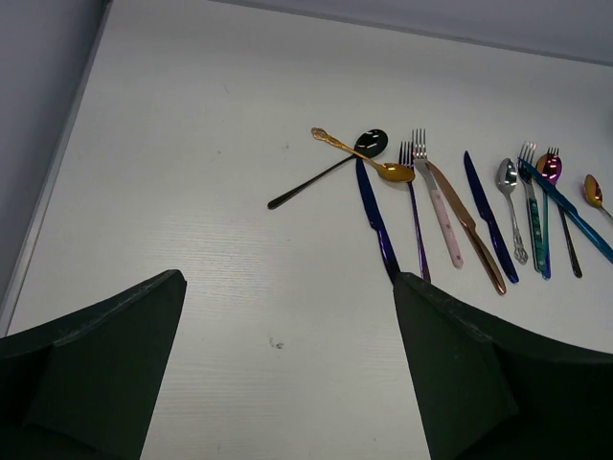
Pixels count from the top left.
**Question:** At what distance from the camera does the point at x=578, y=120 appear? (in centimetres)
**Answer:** 65.1cm.

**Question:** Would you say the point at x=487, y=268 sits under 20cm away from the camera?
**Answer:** No.

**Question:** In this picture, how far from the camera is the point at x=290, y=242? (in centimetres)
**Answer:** 47.7cm.

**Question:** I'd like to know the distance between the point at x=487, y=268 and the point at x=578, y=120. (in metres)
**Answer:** 0.373m.

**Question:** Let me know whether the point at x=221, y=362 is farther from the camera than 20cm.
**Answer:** Yes.

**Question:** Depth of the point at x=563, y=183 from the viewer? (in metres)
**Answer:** 0.589m.

